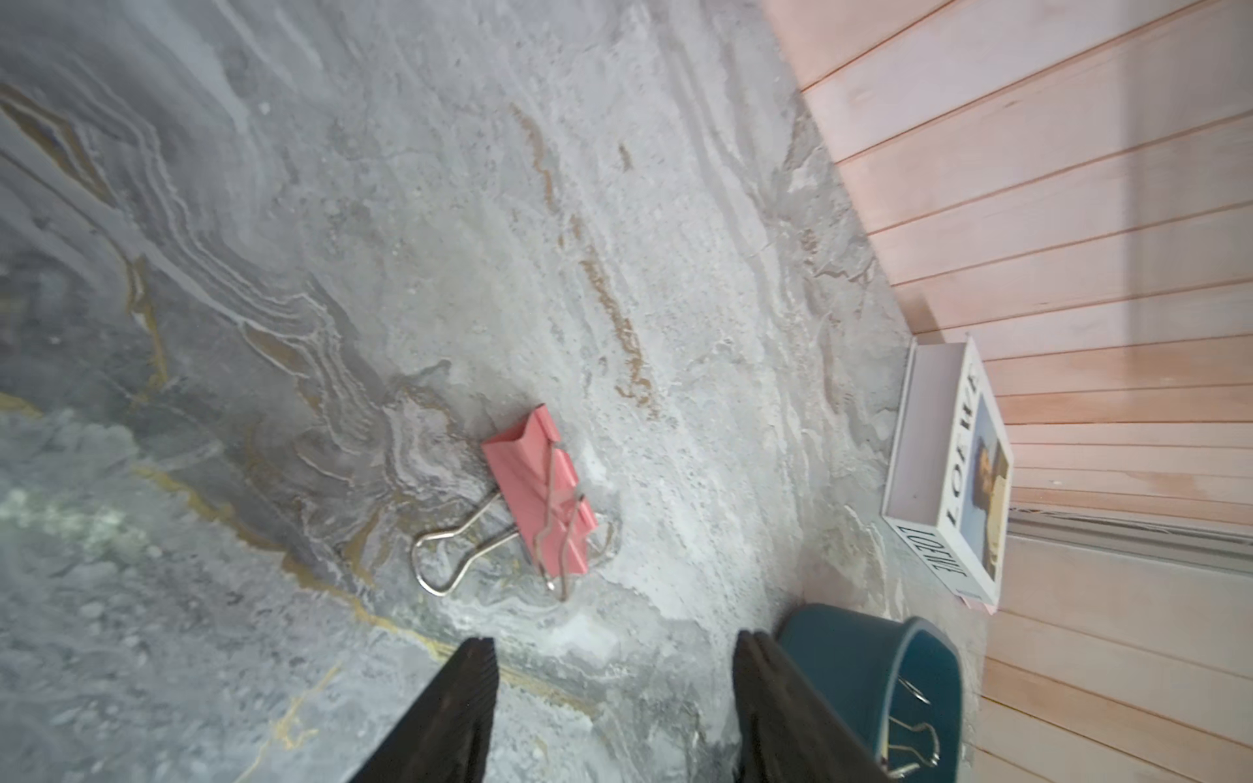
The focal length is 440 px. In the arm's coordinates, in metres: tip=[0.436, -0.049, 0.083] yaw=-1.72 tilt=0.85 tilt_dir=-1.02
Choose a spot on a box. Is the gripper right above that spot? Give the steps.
Box: at (950, 474)
Spot straight below the gripper: (481, 569)
Offset right in the image ~ 0.377 m
Offset up in the image ~ 0.004 m
Image right, in the arm's axes = (cos(yaw), sin(yaw)) = (cos(-1.72), sin(-1.72)) = (-0.149, -0.989)
Image up, in the arm's axes = (-sin(yaw), cos(yaw)) = (0.989, -0.149)
Move = offset right * image right + offset up * image up = 0.377 * (-0.149, -0.989) + 0.004 * (0.989, -0.149) = (-0.052, -0.373) m
New position = tip + move = (0.436, -0.049) + (-0.052, -0.373) = (0.384, -0.422) m
Distance to move = sqrt((-0.052)**2 + (-0.373)**2) = 0.377 m
Lined up (within 0.02 m)? 0.377 >= 0.02, so no
